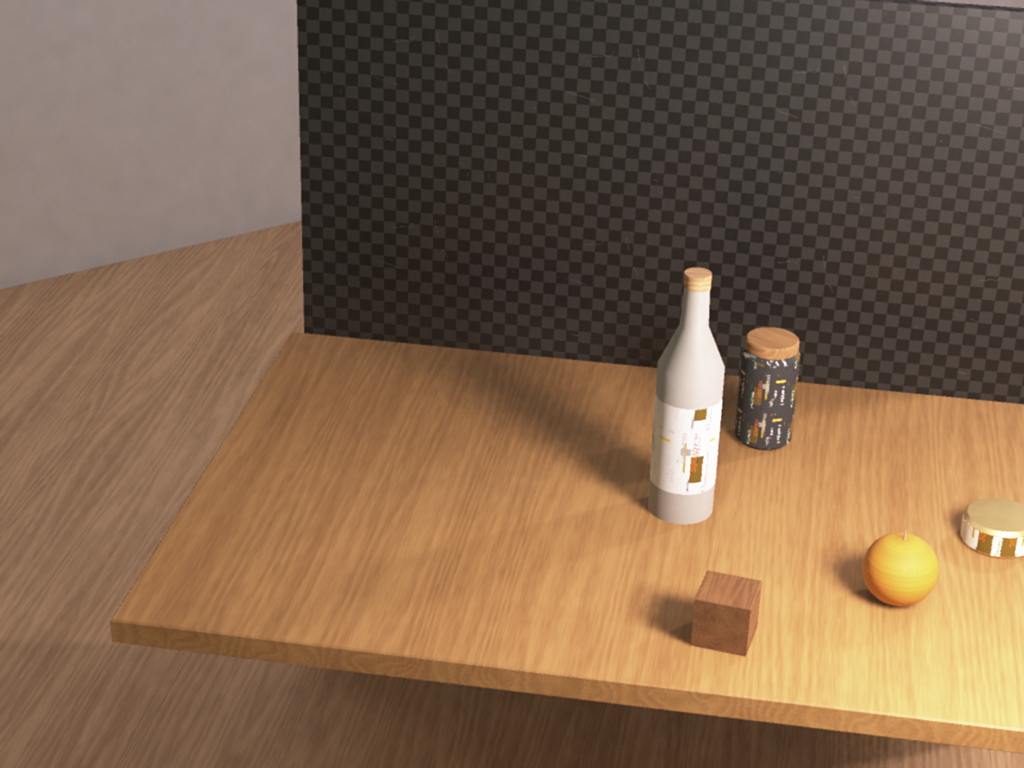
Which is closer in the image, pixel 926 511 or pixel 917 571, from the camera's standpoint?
pixel 917 571

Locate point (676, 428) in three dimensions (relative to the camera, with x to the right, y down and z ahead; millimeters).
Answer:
(186, 50, 2218)

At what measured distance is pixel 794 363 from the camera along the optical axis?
93.98 inches

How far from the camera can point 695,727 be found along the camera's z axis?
9.618 feet

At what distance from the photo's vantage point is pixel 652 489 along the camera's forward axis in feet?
7.476

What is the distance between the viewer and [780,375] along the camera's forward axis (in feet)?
7.819

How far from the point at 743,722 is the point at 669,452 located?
84.7 cm

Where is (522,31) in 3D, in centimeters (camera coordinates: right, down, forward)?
(1.4, -46.0, 256.3)

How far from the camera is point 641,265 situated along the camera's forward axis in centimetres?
268.3

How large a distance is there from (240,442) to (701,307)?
0.617 metres

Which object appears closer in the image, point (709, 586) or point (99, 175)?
point (709, 586)

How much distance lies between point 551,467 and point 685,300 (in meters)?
0.318

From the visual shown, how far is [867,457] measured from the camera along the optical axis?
7.965 feet

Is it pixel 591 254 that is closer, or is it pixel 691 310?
pixel 691 310

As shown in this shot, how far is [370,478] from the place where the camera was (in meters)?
2.347

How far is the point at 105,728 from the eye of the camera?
9.480ft

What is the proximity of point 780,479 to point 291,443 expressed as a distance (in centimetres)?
60.0
